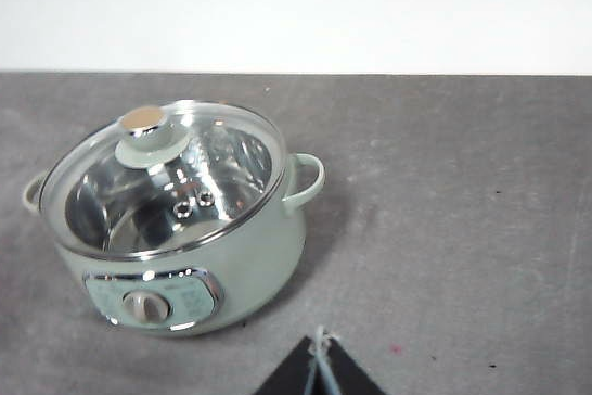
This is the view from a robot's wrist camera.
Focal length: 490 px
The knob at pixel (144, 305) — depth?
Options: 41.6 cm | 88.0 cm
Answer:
41.6 cm
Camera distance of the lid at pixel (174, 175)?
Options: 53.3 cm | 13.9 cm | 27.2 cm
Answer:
53.3 cm
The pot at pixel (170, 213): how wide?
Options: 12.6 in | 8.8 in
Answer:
8.8 in
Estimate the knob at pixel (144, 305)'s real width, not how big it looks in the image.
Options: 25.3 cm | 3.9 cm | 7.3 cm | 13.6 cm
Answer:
3.9 cm
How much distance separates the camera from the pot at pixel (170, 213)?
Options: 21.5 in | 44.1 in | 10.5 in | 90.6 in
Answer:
21.5 in
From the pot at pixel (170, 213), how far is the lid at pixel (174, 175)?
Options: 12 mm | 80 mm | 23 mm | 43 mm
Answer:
43 mm
